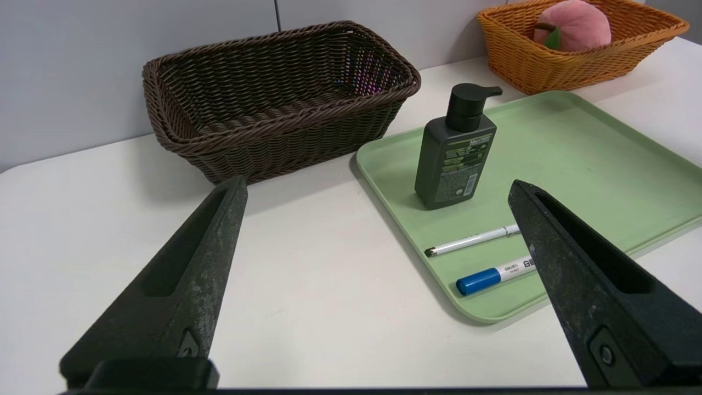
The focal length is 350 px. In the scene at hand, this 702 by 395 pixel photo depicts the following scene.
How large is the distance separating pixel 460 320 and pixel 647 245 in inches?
8.59

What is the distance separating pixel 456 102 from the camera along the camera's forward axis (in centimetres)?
31.4

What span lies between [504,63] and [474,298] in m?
0.42

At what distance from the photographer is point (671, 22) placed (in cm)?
56.5

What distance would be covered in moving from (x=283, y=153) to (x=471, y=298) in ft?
0.82

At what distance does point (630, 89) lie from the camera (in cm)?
57.3

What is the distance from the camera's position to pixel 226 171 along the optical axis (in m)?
0.39

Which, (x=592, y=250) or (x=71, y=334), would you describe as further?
(x=71, y=334)

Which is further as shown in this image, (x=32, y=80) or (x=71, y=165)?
(x=71, y=165)

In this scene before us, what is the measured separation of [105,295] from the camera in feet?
1.09

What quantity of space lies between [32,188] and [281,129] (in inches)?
13.24

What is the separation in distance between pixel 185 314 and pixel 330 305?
0.26 m

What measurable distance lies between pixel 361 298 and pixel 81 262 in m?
0.29

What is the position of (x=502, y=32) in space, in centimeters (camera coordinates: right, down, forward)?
(23.2, -25.6, 53.6)

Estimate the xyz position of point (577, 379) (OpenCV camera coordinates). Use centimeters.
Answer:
(18.0, 14.2, 27.7)

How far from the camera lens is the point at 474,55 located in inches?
25.83

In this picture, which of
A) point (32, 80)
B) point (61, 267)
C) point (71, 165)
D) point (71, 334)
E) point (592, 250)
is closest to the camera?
point (592, 250)

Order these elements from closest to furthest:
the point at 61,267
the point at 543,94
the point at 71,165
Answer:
the point at 61,267 < the point at 71,165 < the point at 543,94

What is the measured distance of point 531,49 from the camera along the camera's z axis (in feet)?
1.64

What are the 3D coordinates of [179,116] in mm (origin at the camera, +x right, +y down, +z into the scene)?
(-213, -104, 438)

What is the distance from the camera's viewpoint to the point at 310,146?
0.41m

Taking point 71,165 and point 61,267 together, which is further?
point 71,165

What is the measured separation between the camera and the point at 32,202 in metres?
0.42
